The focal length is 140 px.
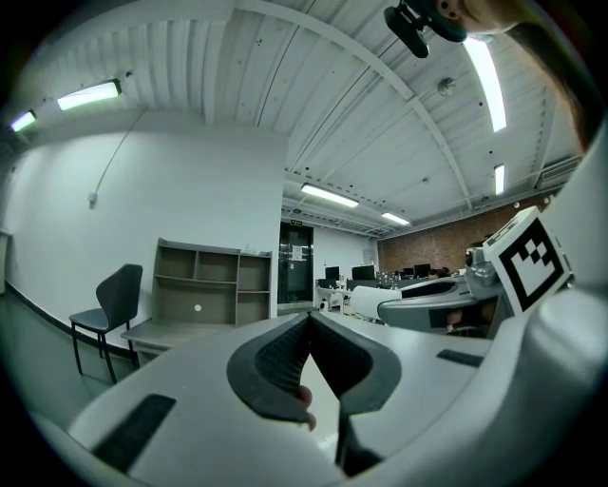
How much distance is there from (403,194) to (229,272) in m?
3.635

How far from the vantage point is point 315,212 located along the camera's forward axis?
155.77 inches

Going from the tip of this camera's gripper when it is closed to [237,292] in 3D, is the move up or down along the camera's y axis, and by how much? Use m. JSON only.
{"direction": "down", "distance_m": 0.314}

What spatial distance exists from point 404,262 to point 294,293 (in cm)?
388.8

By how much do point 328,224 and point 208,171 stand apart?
3.661 m

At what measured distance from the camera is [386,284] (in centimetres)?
240.5

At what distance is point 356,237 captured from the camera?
515.4cm

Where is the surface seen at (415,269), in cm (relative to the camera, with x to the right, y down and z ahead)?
(347.6, 85.6, 386.4)

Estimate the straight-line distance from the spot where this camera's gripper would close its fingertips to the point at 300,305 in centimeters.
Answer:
419.5

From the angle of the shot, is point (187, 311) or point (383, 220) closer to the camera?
point (187, 311)

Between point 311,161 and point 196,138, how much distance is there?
1643 mm

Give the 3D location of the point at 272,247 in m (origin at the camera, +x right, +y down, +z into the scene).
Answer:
(-0.303, 0.047, 1.276)

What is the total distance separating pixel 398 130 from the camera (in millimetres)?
1435

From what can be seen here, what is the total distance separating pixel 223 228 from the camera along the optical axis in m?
1.109

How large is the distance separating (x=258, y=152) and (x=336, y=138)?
1.083 metres

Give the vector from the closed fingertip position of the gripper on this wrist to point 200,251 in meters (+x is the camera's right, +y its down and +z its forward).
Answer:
(-0.765, 0.011, 0.795)

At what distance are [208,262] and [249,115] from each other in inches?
67.93

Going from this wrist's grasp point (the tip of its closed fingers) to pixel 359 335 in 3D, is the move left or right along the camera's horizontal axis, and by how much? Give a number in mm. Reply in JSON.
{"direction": "right", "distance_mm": 23}

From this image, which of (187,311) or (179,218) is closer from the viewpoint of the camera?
(187,311)

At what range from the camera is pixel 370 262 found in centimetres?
520.3

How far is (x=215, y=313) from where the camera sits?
0.957 m

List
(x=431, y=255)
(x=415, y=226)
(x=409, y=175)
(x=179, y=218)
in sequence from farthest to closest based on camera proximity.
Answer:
(x=415, y=226)
(x=431, y=255)
(x=409, y=175)
(x=179, y=218)

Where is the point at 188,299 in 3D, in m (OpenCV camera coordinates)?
(-0.902, 0.436, 0.886)

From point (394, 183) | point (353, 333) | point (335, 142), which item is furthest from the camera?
point (394, 183)

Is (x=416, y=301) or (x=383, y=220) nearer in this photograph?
(x=416, y=301)

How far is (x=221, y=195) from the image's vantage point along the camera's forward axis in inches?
45.06

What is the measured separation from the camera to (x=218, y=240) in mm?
1076
